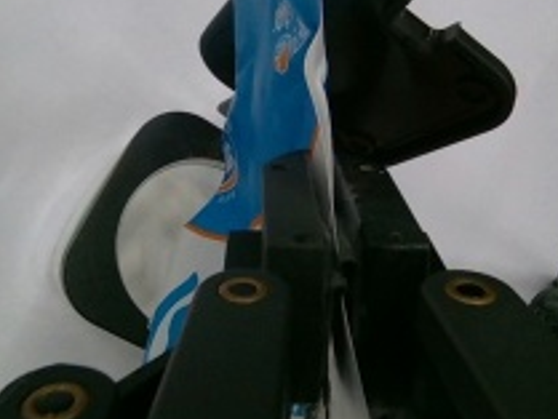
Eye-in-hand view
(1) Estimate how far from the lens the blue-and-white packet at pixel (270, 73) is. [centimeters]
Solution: 12.4 centimeters from the camera.
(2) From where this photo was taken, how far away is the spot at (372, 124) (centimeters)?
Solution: Around 17.5 centimeters.
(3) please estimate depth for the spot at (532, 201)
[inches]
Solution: Around 14.2 inches.
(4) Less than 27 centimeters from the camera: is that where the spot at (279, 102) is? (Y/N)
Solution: Y
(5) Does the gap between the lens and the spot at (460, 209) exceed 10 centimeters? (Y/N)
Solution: Y
